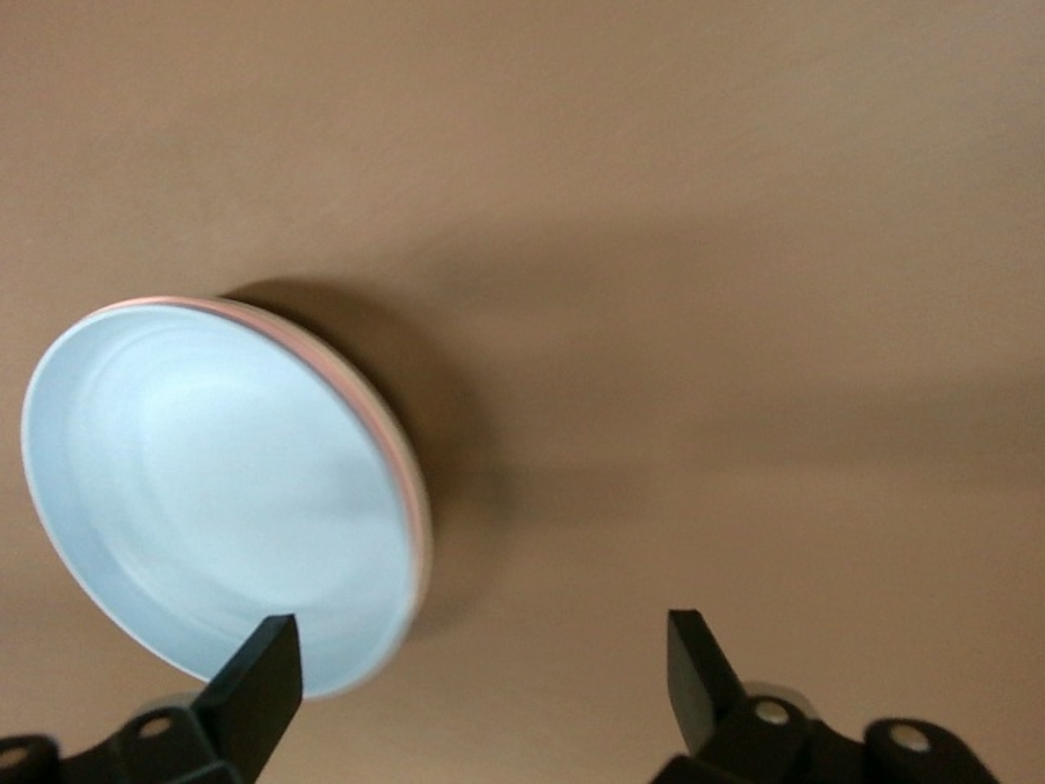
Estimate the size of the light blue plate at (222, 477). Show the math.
Real size: about 19.5 cm
Edges: (68, 329), (391, 653)
Size in the image = sqrt((391 - 68)^2 + (653 - 329)^2) = 457 px
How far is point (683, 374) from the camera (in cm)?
25.3
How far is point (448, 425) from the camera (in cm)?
28.8
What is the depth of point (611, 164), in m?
0.23
